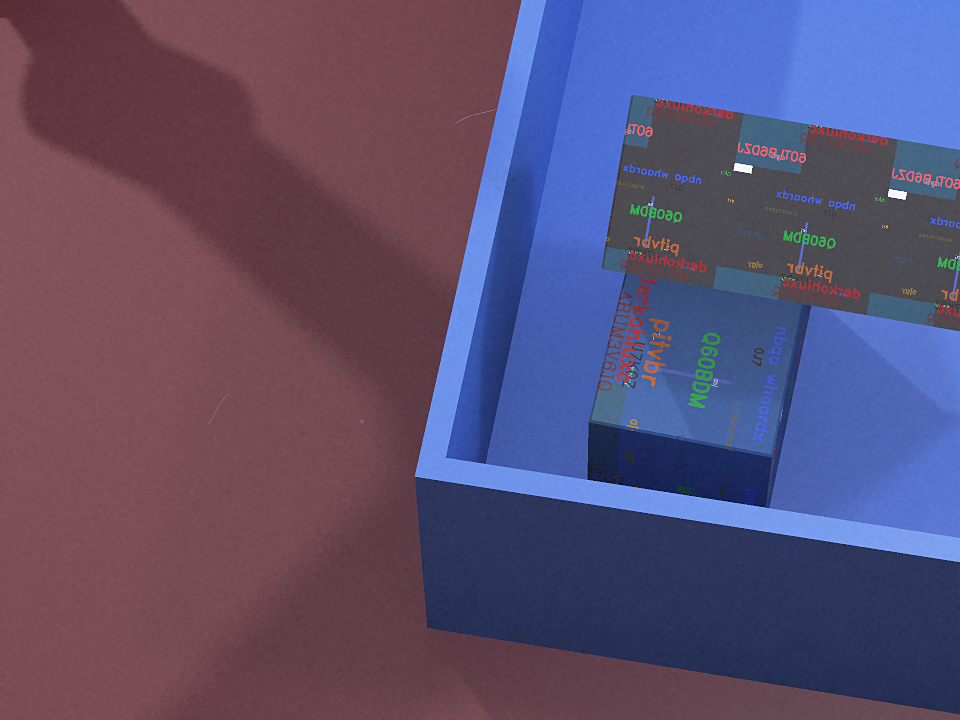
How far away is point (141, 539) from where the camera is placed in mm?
1166

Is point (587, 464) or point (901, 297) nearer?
point (901, 297)

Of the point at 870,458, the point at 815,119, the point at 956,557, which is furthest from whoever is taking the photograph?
the point at 815,119

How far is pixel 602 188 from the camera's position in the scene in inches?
48.75

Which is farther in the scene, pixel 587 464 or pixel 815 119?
pixel 815 119

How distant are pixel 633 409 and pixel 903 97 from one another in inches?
9.34

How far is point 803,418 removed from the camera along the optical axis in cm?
118.3

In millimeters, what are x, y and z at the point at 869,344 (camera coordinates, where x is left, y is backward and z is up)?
(-152, -1199, 6)

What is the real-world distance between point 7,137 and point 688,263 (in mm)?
341

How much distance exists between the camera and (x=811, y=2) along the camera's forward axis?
4.209 feet

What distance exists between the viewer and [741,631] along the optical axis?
109.7 centimetres

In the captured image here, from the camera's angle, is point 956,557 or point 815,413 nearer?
point 956,557

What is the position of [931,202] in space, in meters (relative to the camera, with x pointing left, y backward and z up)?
(-0.154, -1.047, 0.054)

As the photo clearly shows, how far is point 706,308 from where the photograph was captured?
1.116 meters

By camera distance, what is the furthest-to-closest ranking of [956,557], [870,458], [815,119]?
[815,119], [870,458], [956,557]

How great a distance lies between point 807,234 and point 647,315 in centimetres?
8.6

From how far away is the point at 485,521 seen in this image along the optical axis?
1060 millimetres

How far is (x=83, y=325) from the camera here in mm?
1214

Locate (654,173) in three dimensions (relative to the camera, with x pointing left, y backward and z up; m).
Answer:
(-0.060, -1.055, 0.064)

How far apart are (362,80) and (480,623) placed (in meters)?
0.259

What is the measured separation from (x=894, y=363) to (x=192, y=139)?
0.301 metres

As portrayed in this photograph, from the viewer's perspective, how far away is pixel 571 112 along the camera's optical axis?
1.257 m

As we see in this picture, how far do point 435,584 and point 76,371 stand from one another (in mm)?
186
